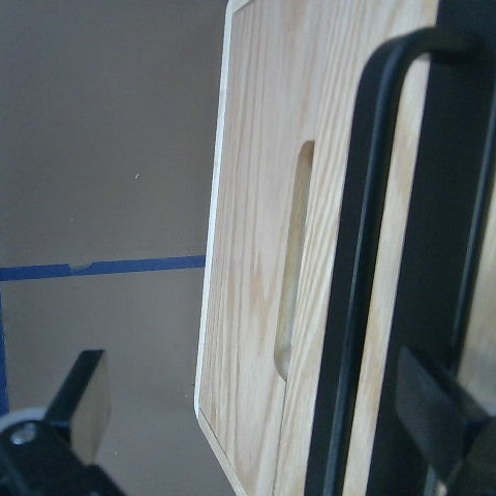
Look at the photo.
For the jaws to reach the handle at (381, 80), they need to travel 3.2 cm right, 8.7 cm up and 1.3 cm back.
